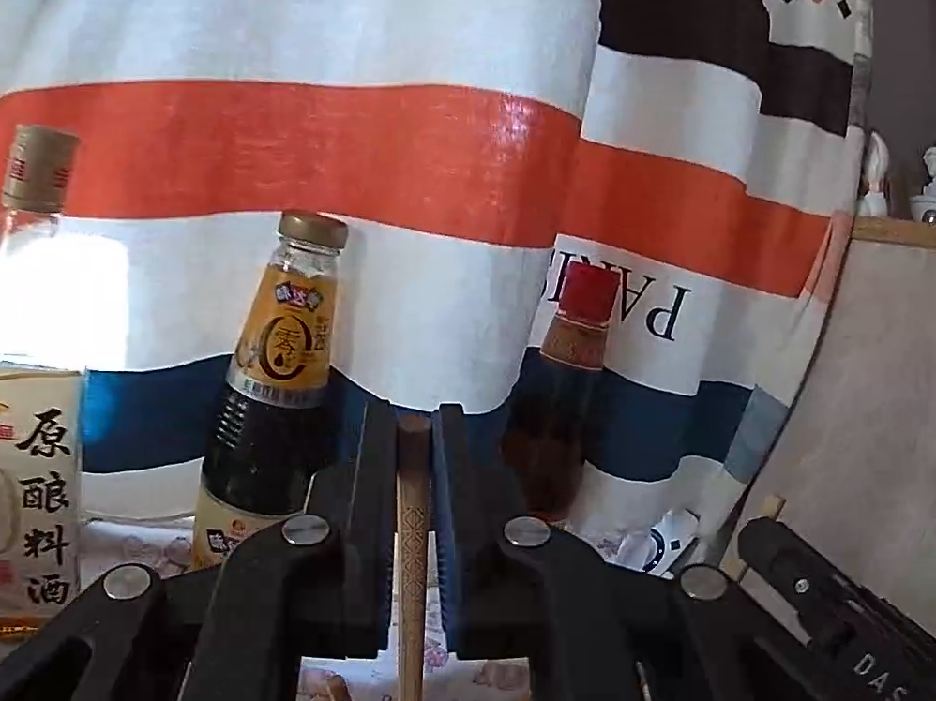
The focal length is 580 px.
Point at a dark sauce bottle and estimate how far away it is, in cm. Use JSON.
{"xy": [274, 395], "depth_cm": 26.1}
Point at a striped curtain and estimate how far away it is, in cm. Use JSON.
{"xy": [222, 20], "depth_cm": 23.9}
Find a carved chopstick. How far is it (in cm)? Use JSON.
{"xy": [410, 582], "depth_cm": 12.2}
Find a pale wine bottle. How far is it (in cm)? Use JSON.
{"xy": [21, 441], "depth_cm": 19.6}
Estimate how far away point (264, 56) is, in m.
0.256
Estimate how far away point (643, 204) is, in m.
0.344
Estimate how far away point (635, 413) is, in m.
0.342
